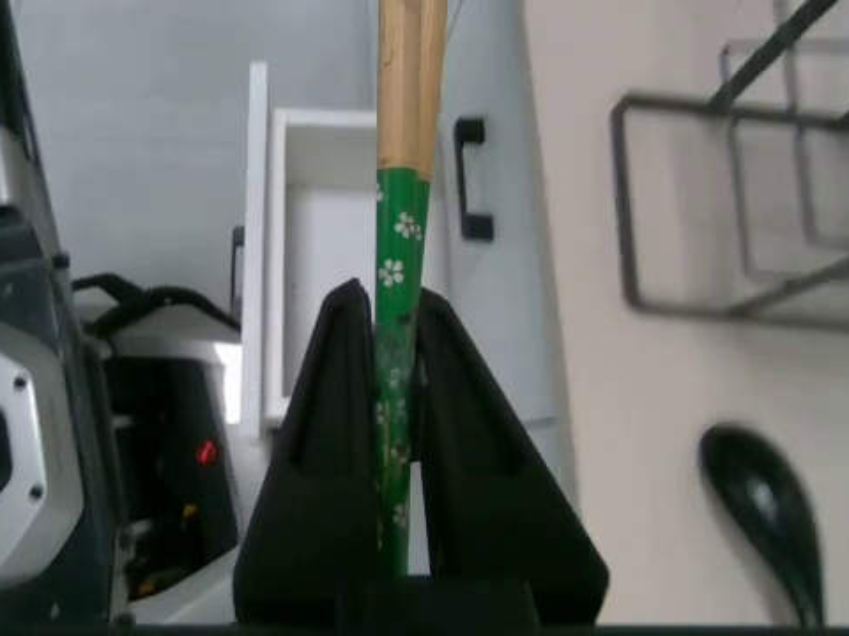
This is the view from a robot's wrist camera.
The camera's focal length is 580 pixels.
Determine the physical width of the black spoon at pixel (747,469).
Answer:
Looks like 30 mm.
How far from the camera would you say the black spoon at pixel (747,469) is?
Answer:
Its depth is about 249 mm.
